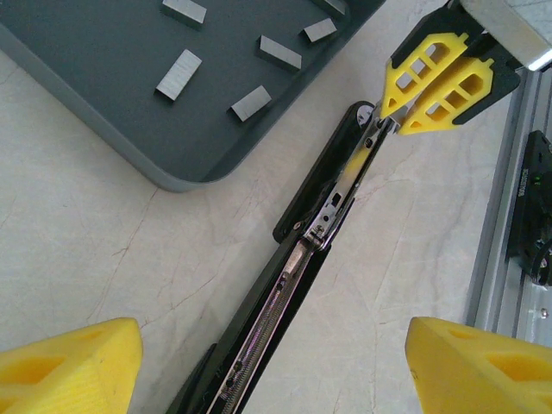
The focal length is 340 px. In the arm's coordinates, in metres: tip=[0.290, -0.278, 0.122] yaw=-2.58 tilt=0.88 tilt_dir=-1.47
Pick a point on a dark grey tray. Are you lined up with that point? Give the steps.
Dark grey tray: at (100, 53)
Spot straight below the gripper: (181, 326)
Error right in the picture ≈ -0.059 m
Error up in the picture ≈ 0.146 m
Picture right, in the arm's axes = (cos(yaw), sin(yaw)) = (cos(-2.58), sin(-2.58)) = (-0.846, -0.533)
Picture up, in the arm's axes = (-sin(yaw), cos(yaw)) = (0.533, -0.846)
Move = error right * picture right + error up * picture up = -0.059 * (-0.846, -0.533) + 0.146 * (0.533, -0.846) = (0.128, -0.092) m
Goal = tip + move = (0.290, -0.278) + (0.128, -0.092) = (0.418, -0.370) m
Distance to move = sqrt(0.128^2 + (-0.092)^2) = 0.158 m
Lined up (within 0.02 m)? 0.158 >= 0.02, so no
